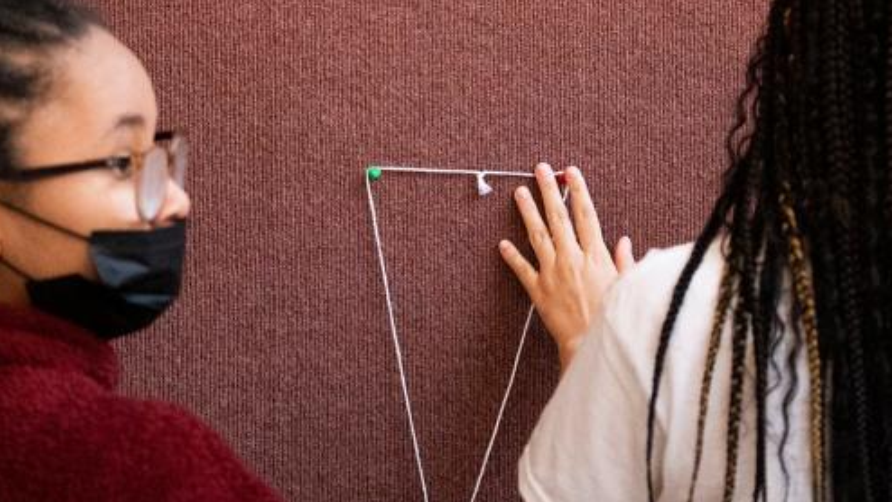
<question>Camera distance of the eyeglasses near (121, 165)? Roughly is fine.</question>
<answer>99 centimeters</answer>
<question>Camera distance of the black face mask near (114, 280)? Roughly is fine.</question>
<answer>100 centimeters</answer>
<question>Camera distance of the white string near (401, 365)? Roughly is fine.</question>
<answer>143 centimeters</answer>
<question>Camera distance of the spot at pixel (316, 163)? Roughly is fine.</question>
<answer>142 centimeters</answer>
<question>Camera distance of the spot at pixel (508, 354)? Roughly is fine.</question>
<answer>145 centimeters</answer>
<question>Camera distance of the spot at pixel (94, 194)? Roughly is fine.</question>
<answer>98 centimeters</answer>
